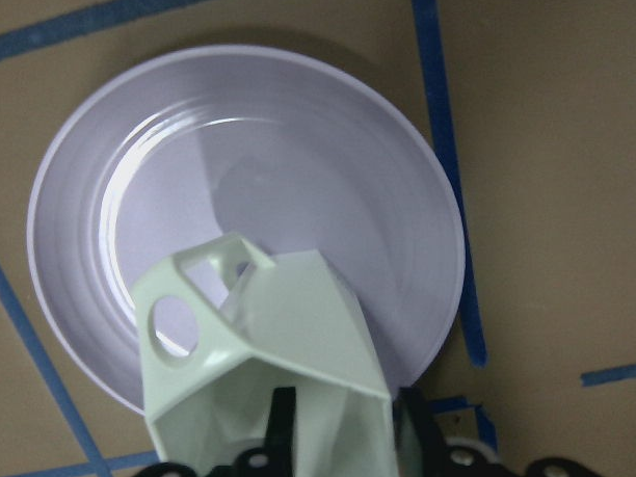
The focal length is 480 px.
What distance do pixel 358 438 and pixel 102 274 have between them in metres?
0.149

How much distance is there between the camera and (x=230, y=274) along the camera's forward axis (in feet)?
0.685

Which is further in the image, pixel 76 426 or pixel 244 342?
pixel 76 426

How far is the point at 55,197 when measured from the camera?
0.216 metres

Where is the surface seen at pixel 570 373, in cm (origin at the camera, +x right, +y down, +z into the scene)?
(14.1, 7.5, 26.9)

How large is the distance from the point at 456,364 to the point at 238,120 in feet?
0.574

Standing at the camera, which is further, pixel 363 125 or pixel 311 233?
pixel 311 233

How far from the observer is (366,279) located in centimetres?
24.2

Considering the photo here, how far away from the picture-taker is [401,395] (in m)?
0.158

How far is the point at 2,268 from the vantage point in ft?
0.819

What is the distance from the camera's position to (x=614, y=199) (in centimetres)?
23.0

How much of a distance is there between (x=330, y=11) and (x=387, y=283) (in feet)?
0.418

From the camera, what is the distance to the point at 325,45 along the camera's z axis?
8.07 inches

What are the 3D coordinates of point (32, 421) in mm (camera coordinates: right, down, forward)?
(-172, 110, 288)

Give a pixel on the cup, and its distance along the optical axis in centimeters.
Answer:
(261, 340), 14.5 centimeters

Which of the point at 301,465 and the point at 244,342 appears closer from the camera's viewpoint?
the point at 244,342

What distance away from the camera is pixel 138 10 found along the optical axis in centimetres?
20.1

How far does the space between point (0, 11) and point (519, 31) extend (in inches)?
8.67
